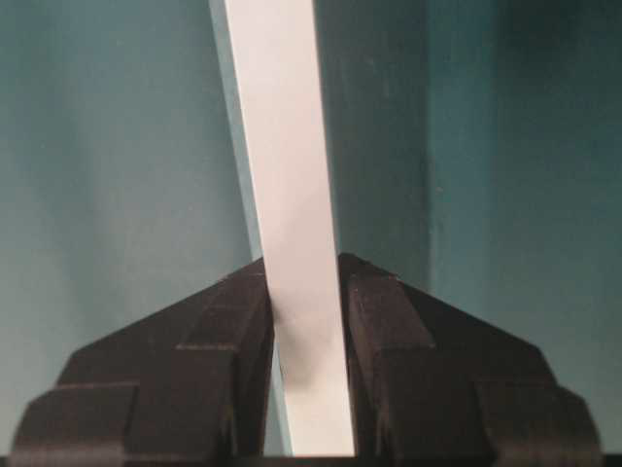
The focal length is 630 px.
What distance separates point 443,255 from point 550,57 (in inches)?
2.90

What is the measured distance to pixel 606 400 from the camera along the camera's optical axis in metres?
0.251

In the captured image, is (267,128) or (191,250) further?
(191,250)

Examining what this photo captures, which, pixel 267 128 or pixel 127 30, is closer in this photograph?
pixel 267 128

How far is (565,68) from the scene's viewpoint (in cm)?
19.5

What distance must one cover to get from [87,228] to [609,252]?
185 mm

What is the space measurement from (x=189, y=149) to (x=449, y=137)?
8.6cm

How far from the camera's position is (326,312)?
13.0cm

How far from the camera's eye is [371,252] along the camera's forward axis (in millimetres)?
225

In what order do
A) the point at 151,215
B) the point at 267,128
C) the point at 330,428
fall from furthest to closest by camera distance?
1. the point at 151,215
2. the point at 330,428
3. the point at 267,128

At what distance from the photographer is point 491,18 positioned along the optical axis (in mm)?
189

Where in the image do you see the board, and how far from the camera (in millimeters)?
[283,127], 116 millimeters

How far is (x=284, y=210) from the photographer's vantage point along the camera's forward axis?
0.400 feet

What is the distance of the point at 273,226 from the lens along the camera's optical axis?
12.3cm

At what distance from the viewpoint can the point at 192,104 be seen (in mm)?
202

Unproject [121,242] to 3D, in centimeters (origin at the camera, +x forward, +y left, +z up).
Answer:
(22.6, 6.6, 0.0)

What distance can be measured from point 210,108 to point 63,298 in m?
0.095

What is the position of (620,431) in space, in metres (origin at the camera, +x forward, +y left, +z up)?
(0.257, -0.128, -0.077)
